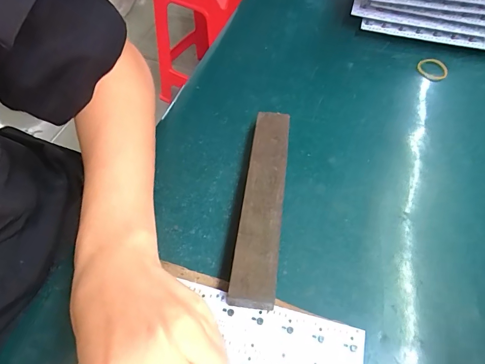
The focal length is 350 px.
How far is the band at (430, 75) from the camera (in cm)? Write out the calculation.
Edges: (416, 70), (448, 70)
Physical size ≈ 3.7 cm
Size in pixels = 448 − 416 = 32 px
Distance = focal length × physical size ÷ size in pixels = 350 × 3.7 ÷ 32 = 40.5 cm
